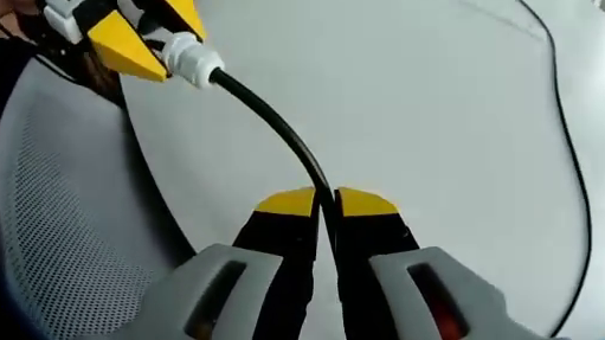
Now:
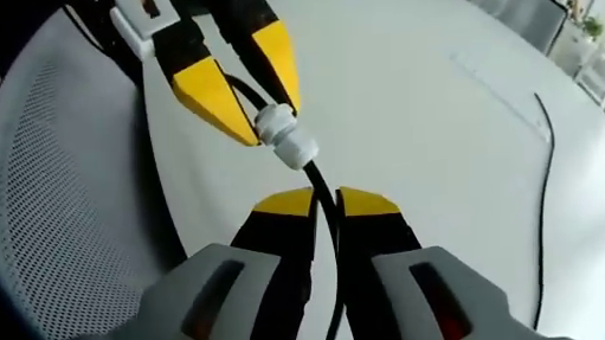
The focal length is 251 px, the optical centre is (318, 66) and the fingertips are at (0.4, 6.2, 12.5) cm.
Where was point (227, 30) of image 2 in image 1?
out of view
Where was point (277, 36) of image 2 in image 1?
out of view
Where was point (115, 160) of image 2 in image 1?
[113, 178]
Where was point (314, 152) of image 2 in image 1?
[217, 62]
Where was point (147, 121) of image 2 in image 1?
[135, 135]
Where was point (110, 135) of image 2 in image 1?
[105, 155]
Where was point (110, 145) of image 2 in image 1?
[106, 166]
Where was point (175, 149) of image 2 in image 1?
[163, 151]
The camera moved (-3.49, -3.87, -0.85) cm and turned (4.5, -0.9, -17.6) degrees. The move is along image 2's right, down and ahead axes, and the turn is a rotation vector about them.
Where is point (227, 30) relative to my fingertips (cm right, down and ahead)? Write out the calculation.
Match in image 1: out of view, so can't triangulate
Estimated depth: about 13.2 cm
Right of the camera: about -5.0 cm
Down from the camera: about -2.0 cm
From the fingertips = (right, down, depth) - fingertips = (-5.0, -2.0, 13.2) - (0.4, 6.2, 12.5) = (-5.4, -8.2, 0.7) cm
Is that point where the fingertips would close? no
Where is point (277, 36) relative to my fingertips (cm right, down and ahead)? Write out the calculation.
Match in image 1: out of view, so can't triangulate
Estimated depth: about 13.1 cm
Right of the camera = (x - centre x) * depth / focal length = (277 - 318) * 13.1 / 251 = -2.1 cm
Down from the camera = (y - centre y) * depth / focal length = (36 - 66) * 13.1 / 251 = -1.6 cm
From the fingertips = (right, down, depth) - fingertips = (-2.1, -1.6, 13.1) - (0.4, 6.2, 12.5) = (-2.5, -7.8, 0.6) cm
Is that point where the fingertips would close? no
